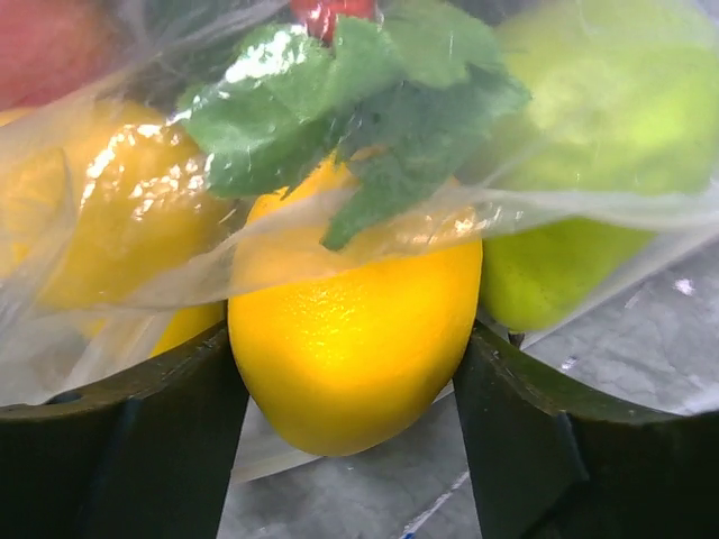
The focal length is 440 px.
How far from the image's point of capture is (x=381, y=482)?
14.7 centimetres

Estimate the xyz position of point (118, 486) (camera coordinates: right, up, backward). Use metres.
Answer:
(-0.038, -0.034, -0.067)

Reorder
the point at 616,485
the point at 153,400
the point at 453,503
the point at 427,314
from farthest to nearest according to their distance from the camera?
the point at 453,503, the point at 427,314, the point at 153,400, the point at 616,485

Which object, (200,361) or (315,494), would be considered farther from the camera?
(315,494)

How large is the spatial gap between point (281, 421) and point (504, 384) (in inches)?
2.16

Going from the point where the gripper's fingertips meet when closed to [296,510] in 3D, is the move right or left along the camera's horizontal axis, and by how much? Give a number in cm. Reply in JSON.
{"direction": "left", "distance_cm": 1.9}

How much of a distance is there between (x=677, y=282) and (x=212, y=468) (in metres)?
0.156

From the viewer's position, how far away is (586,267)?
0.104 meters

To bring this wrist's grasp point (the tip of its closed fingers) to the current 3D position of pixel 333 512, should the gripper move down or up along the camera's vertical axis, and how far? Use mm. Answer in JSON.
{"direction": "down", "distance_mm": 64}

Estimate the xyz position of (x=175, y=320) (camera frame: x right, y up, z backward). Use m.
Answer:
(-0.054, -0.015, -0.123)

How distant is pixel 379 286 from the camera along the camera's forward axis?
0.312 ft

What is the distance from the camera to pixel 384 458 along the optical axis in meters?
0.148

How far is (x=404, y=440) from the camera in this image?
0.487 feet

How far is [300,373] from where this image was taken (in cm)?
9.6

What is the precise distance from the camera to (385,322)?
0.096m

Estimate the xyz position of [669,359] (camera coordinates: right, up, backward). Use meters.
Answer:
(0.099, -0.031, -0.144)

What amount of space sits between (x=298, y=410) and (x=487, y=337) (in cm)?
5.1

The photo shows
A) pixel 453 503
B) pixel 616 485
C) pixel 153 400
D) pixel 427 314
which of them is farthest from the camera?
pixel 453 503

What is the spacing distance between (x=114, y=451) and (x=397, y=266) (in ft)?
0.197

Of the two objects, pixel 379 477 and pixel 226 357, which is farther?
pixel 379 477

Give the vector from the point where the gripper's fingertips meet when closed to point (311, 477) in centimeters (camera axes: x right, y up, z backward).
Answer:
(-1.4, -5.3, 0.0)

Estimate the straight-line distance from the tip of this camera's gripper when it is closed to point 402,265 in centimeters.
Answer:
5.8

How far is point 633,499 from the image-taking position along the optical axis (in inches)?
2.00

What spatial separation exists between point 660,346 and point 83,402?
0.162m

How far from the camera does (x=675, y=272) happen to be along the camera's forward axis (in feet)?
0.491

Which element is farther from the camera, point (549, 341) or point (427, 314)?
point (549, 341)

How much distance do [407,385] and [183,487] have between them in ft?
0.169
